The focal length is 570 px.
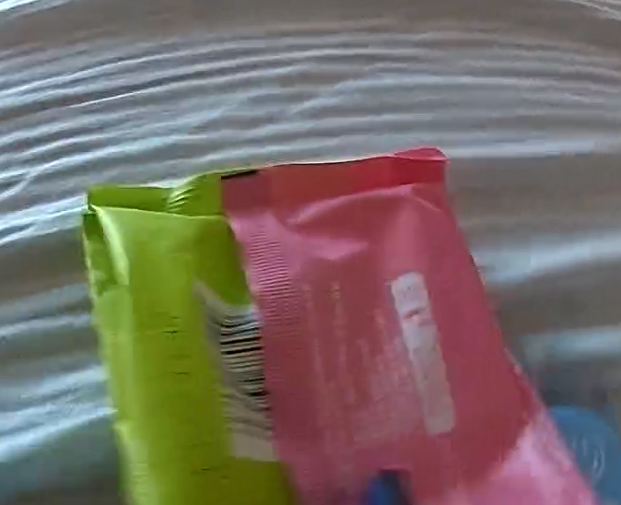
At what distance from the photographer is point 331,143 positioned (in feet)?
0.607

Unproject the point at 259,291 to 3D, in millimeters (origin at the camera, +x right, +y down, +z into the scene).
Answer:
(-11, 8, 117)

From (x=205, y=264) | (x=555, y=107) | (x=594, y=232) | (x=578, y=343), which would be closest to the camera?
(x=205, y=264)

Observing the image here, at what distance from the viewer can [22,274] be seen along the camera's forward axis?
154 millimetres

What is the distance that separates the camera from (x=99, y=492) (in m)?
0.127

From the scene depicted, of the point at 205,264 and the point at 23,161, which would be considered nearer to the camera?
the point at 205,264

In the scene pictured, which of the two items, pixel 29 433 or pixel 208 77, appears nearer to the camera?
pixel 29 433

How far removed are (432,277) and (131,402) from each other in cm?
7.2

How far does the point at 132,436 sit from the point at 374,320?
5.6 cm

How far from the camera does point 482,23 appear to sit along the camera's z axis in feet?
0.729

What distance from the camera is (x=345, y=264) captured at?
0.124 metres

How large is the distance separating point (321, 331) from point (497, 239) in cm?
8.3

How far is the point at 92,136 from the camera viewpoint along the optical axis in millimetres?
180

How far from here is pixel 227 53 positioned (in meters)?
0.201

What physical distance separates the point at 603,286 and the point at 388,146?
0.085 meters

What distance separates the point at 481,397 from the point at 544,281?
0.063 metres

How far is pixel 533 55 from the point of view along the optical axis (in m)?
0.217

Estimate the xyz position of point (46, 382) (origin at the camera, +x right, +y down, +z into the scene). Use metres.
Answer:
(-0.072, 0.034, 0.140)

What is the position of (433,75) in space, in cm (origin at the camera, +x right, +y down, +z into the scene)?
(4.6, -6.8, 20.4)

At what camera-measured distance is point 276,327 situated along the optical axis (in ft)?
0.377

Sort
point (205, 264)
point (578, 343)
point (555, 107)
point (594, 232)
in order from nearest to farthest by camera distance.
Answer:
1. point (205, 264)
2. point (578, 343)
3. point (594, 232)
4. point (555, 107)

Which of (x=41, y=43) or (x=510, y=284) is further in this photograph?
(x=41, y=43)

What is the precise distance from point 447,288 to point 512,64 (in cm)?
13.0
